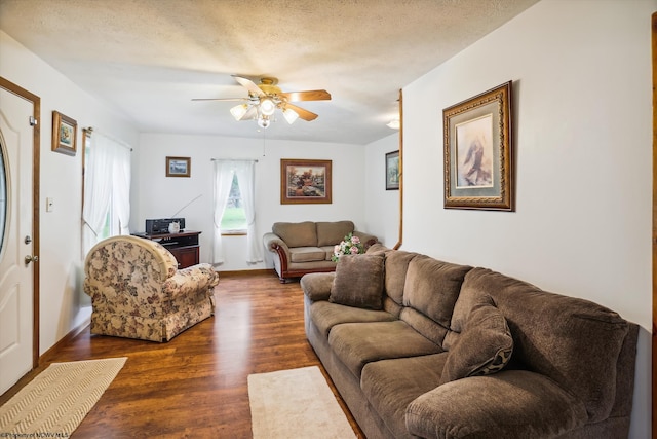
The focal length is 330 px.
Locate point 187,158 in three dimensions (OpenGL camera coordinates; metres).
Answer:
(-2.50, 1.07, -5.85)

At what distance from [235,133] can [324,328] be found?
4210 mm

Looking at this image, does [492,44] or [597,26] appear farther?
[492,44]

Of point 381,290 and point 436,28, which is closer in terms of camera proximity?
point 436,28

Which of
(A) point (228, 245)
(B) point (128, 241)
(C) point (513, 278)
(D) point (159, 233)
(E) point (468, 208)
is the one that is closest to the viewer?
(C) point (513, 278)

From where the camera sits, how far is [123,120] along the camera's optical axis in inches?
184

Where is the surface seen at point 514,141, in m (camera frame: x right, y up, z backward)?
(1.17, 0.49, -2.07)

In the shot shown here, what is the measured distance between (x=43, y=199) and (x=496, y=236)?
3549mm

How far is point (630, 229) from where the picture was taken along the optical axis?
146 centimetres

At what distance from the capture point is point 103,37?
233 centimetres

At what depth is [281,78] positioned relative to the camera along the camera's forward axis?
3.09 metres

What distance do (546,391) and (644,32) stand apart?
1.55 m

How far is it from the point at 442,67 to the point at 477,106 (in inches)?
25.0

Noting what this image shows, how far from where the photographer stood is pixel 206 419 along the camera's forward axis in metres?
2.04

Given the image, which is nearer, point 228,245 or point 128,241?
point 128,241

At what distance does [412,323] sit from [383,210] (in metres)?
3.84

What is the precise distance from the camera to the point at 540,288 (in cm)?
190

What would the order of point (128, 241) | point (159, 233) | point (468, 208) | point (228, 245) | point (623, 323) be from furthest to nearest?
point (228, 245), point (159, 233), point (128, 241), point (468, 208), point (623, 323)

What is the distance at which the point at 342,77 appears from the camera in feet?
10.1

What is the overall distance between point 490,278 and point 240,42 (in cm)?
230

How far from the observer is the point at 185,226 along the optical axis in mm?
5812

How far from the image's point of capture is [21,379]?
2445 mm

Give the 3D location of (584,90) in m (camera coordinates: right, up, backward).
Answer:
(1.28, 0.64, -1.65)
